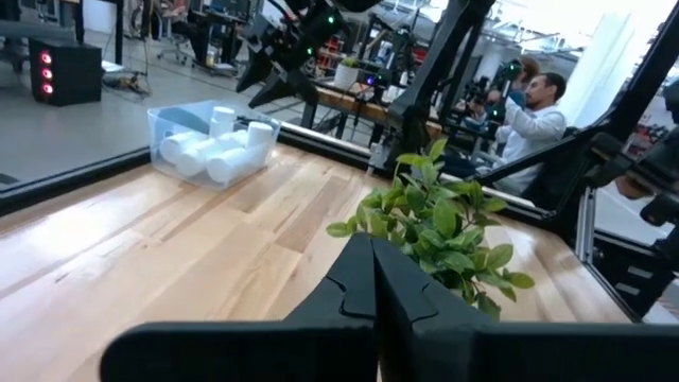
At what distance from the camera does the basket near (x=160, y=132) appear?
0.495m
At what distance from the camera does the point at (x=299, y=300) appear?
0.353m
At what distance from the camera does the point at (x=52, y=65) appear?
2.976m
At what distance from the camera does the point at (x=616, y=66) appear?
4.204m
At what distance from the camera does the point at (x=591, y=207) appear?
0.678m
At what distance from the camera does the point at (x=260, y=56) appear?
0.568m
